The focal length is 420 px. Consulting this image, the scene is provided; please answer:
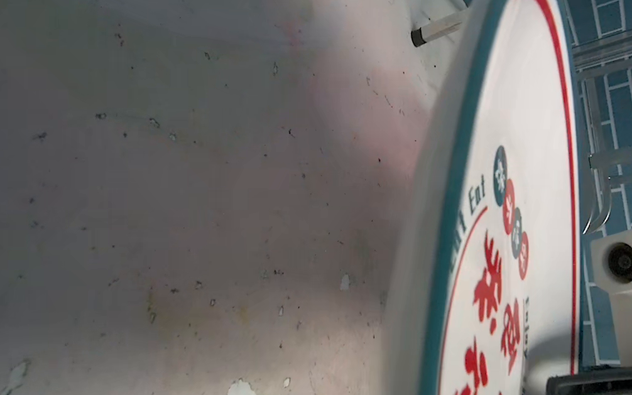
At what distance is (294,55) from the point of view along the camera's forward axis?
279mm

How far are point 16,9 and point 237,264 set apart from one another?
0.123 meters

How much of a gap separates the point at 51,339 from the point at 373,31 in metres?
0.295

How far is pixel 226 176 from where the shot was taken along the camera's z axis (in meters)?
0.227

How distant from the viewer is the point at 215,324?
21.2 centimetres

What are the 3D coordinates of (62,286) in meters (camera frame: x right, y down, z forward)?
(-0.083, 0.028, 0.171)

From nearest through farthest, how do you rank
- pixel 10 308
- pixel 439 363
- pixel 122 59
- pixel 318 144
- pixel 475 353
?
pixel 439 363
pixel 475 353
pixel 10 308
pixel 122 59
pixel 318 144

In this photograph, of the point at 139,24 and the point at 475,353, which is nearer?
the point at 475,353

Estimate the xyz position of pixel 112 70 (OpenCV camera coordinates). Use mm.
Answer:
(-78, -48, 194)

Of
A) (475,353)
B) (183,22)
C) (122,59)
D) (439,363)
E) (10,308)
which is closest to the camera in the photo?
(439,363)

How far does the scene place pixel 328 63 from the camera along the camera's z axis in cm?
30.4

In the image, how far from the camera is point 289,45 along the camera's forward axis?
0.277m

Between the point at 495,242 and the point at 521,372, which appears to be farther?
the point at 521,372

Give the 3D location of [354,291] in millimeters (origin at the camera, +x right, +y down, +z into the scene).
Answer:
(29, 60, 292)

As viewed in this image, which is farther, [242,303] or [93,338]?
[242,303]

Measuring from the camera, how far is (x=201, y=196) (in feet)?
0.706

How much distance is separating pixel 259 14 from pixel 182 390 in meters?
0.188

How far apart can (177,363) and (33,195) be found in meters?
0.080

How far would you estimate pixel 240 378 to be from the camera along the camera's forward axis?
217 millimetres

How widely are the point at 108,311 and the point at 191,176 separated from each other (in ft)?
0.200

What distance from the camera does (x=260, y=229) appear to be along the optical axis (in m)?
0.239

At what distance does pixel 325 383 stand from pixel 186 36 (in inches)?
7.54

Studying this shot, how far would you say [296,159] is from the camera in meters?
0.266
